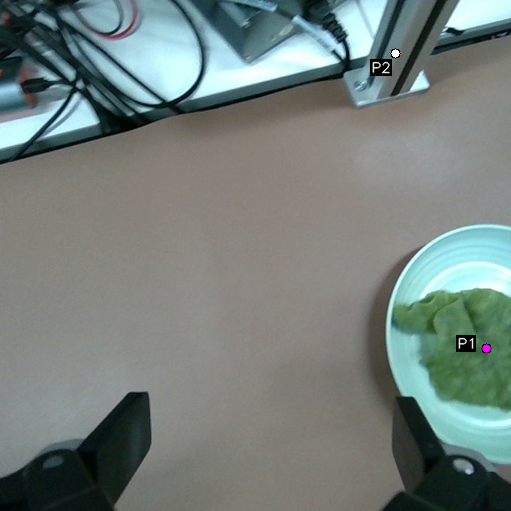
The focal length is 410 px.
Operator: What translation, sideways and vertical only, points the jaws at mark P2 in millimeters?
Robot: 93 mm right and 221 mm up.
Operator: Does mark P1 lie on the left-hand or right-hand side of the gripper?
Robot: Right.
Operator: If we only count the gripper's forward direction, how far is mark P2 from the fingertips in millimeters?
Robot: 206 mm.
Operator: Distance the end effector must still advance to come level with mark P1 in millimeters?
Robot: 189 mm.
